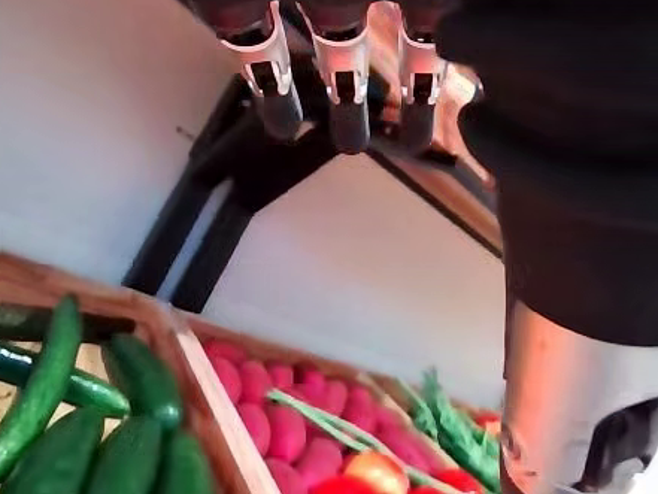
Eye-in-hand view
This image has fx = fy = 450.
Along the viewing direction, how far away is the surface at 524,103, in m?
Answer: 0.062 m, roughly.
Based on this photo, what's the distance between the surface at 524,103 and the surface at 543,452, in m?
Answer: Roughly 0.081 m in a straight line.
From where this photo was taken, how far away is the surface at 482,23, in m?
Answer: The depth is 0.057 m.
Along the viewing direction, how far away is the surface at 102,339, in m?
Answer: About 0.563 m from the camera.
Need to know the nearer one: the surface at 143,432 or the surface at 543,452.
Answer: Closer: the surface at 543,452
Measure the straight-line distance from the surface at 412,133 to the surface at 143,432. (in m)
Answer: Looks like 0.364 m.
